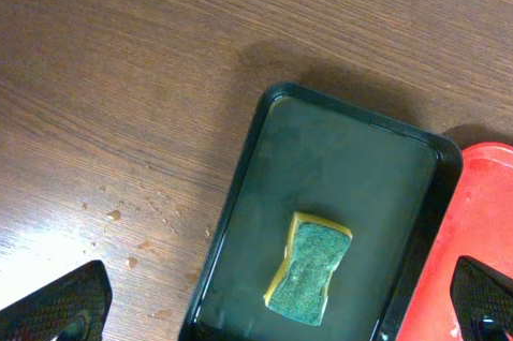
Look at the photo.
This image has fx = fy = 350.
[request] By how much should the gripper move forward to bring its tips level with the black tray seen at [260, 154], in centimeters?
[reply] ~24 cm.
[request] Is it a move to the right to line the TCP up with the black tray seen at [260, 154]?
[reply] No.
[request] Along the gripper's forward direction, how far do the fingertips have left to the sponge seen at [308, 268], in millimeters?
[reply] ~173 mm.
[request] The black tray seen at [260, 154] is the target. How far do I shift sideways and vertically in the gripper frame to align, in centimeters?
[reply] Left: 2 cm, down: 8 cm.
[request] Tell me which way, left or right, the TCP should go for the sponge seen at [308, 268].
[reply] Right.
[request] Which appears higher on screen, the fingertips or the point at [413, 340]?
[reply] The fingertips.
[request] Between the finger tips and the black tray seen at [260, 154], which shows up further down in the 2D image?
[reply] The finger tips.
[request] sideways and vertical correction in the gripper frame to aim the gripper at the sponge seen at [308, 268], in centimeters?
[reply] Right: 2 cm, down: 16 cm.
